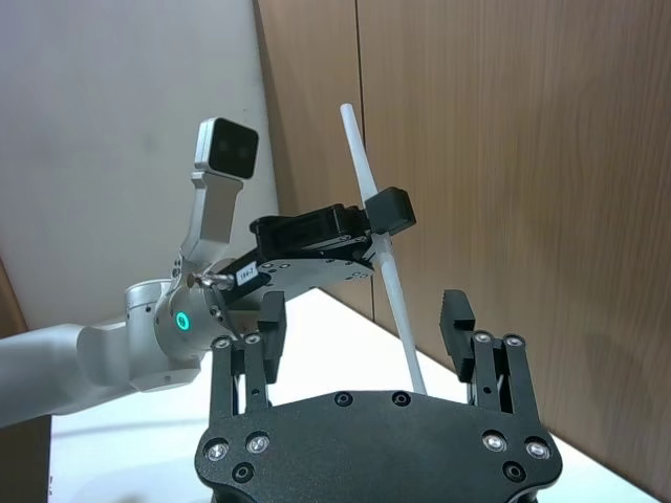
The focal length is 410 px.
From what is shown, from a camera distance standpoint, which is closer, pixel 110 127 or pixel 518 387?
pixel 518 387

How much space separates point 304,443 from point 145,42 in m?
0.84

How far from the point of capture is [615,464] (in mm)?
414

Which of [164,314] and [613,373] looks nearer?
[164,314]

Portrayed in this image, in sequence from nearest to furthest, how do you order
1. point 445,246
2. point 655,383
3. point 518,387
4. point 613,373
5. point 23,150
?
1. point 518,387
2. point 655,383
3. point 613,373
4. point 445,246
5. point 23,150

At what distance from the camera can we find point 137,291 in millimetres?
358

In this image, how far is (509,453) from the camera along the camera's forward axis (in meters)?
0.10

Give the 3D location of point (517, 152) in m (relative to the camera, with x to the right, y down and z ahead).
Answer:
(0.184, -0.101, 0.420)

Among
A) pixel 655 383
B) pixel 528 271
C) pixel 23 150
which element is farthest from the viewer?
pixel 23 150

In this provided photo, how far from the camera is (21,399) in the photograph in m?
0.32

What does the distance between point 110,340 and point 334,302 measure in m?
0.52

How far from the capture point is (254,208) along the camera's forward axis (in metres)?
0.95

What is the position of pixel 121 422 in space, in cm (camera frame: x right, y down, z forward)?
(-29.9, 23.8, 56.4)

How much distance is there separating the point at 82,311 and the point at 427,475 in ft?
3.01

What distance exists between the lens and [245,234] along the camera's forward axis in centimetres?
95.8

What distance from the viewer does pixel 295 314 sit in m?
0.81

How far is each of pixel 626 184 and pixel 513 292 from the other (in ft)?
0.56

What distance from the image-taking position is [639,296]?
35.9cm

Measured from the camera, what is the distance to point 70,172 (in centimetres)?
74.9

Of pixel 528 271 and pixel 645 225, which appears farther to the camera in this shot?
pixel 528 271

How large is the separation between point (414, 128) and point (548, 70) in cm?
18.6

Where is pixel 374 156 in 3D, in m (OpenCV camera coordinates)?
(0.056, -0.142, 0.619)

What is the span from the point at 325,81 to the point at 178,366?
511 millimetres
